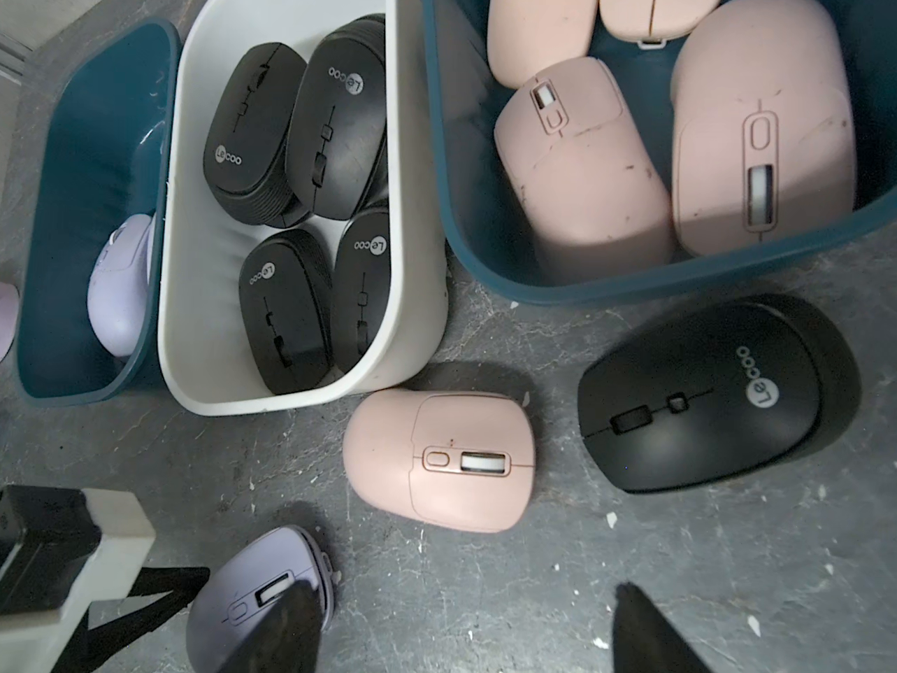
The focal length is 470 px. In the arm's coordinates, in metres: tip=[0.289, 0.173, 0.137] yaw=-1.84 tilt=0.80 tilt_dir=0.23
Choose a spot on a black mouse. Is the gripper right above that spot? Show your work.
Black mouse: pixel (716, 395)
Going straight down, the gripper lands at: (601, 520)
Gap right in the image ≈ 0.049 m
Gap up in the image ≈ 0.047 m
Image right, in the arm's axes = (cos(yaw), sin(yaw)) = (cos(-1.84), sin(-1.84)) = (-0.266, -0.964)
Image up, in the arm's axes = (-sin(yaw), cos(yaw)) = (0.964, -0.266)
Move = gap right · image right + gap up · image up = 0.049 · (-0.266, -0.964) + 0.047 · (0.964, -0.266) = (0.032, -0.060) m
Target = tip + move = (0.289, 0.173) + (0.032, -0.060) = (0.321, 0.113) m
Distance to move = √(0.032² + (-0.060)²) = 0.068 m
Lined up (within 0.02 m)? 0.068 ≥ 0.02, so no
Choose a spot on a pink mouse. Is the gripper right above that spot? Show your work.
Pink mouse: pixel (440, 460)
Going straight down, the gripper lands at: (601, 520)
Gap right in the image ≈ -0.062 m
Gap up in the image ≈ 0.024 m
Image right, in the arm's axes = (cos(yaw), sin(yaw)) = (cos(-1.84), sin(-1.84)) = (-0.266, -0.964)
Image up, in the arm's axes = (-sin(yaw), cos(yaw)) = (0.964, -0.266)
Move = gap right · image right + gap up · image up = -0.062 · (-0.266, -0.964) + 0.024 · (0.964, -0.266) = (0.040, 0.053) m
Target = tip + move = (0.289, 0.173) + (0.040, 0.053) = (0.329, 0.226) m
Distance to move = √(0.040² + 0.053²) = 0.066 m
Lined up (within 0.02 m)? 0.066 ≥ 0.02, so no
